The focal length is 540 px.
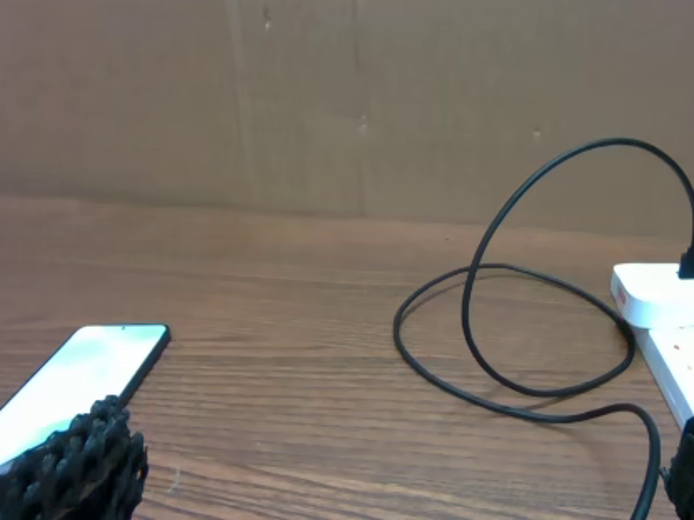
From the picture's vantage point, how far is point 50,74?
70.0 cm

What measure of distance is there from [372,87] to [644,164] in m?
0.301

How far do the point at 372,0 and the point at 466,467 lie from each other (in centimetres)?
45.1

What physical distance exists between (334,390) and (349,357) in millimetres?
37

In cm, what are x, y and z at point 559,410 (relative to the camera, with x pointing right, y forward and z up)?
(14.0, 34.3, -9.9)

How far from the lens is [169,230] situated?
64.6 cm

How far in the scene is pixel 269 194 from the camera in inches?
26.81

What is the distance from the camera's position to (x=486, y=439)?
329 mm

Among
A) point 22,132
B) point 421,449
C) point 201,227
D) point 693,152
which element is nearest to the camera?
point 421,449

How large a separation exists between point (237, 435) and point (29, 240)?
1.404ft

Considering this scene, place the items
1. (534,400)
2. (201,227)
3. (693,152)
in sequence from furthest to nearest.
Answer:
(201,227), (693,152), (534,400)

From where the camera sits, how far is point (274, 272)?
1.778 ft

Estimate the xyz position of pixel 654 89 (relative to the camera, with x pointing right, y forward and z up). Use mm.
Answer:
(306, 497, 170)

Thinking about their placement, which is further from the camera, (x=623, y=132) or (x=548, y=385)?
(x=623, y=132)

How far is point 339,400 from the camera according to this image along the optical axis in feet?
1.221

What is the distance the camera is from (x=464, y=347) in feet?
1.348

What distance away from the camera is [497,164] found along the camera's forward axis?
22.77 inches

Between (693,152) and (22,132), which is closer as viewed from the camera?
(693,152)

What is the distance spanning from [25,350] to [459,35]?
18.68 inches

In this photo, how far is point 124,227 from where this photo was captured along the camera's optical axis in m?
0.664

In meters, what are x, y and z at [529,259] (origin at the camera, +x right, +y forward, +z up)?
(0.186, 0.531, 0.001)

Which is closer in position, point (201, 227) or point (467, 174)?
point (467, 174)

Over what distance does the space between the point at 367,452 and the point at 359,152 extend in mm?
377
